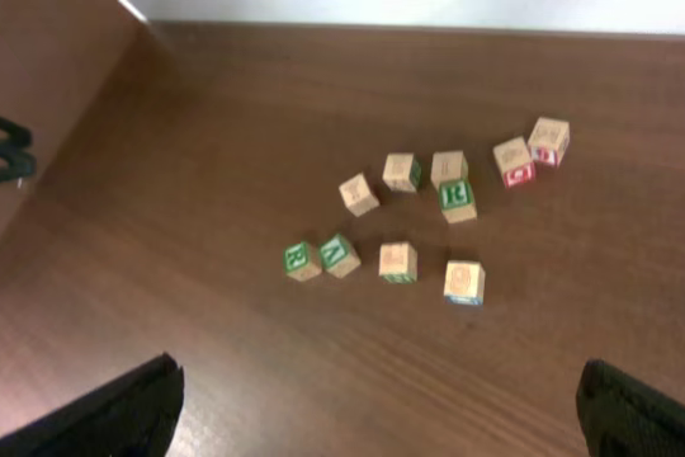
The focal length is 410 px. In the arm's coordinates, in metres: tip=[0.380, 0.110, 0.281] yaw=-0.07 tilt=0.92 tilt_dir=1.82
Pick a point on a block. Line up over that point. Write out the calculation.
Block: at (464, 283)
Going straight down, the gripper lands at: (510, 405)
Error right in the picture ≈ -0.024 m
Error up in the picture ≈ 0.099 m
Picture right, in the arm's axes = (cos(yaw), sin(yaw)) = (cos(-0.07), sin(-0.07)) = (0.998, -0.070)
Picture up, in the arm's axes = (-sin(yaw), cos(yaw)) = (0.070, 0.998)
Move = error right · picture right + error up · picture up = -0.024 · (0.998, -0.070) + 0.099 · (0.070, 0.998) = (-0.017, 0.100) m
New position = tip + move = (0.380, 0.110) + (-0.017, 0.100) = (0.363, 0.210) m
Distance to move = √((-0.017)² + 0.100²) = 0.101 m
Lined up before the move (within 0.02 m)? 0.101 ≥ 0.02, so no
